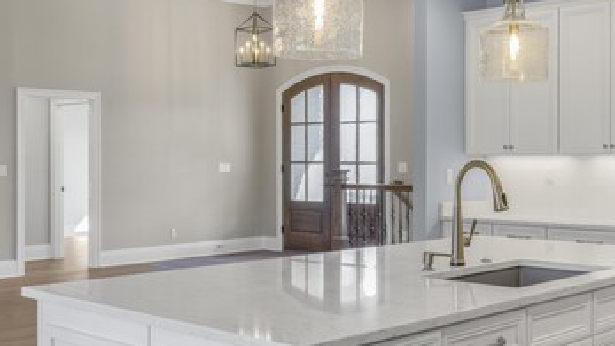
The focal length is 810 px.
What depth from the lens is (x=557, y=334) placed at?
9.11 feet

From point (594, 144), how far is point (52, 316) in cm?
443

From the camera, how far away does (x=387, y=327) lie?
2079mm

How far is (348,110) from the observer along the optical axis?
9534 millimetres

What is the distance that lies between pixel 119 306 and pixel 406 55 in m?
6.93

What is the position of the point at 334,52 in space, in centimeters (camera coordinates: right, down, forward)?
(10, -45, 298)

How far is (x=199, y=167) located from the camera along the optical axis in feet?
32.5

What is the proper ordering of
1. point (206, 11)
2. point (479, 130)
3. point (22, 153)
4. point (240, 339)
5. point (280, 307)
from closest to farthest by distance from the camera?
point (240, 339) < point (280, 307) < point (479, 130) < point (22, 153) < point (206, 11)

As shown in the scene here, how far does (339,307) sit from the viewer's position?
234 centimetres

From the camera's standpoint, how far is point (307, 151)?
32.9 feet

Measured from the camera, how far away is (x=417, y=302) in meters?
2.44

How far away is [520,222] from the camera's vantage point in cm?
583

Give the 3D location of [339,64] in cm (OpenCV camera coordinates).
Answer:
(38, -128, 951)

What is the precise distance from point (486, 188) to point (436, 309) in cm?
466

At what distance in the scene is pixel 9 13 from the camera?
8115mm

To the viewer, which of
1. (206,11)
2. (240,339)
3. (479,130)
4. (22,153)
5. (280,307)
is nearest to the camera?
(240,339)

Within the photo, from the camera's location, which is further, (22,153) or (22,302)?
(22,153)

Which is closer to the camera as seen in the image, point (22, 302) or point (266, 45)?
point (22, 302)

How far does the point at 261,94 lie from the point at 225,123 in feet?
2.23

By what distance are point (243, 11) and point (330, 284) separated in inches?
310

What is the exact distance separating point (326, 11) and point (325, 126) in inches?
271

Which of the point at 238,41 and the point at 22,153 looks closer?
the point at 22,153

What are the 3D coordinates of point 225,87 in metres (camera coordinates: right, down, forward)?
(-1.02, -1.07, 10.13)
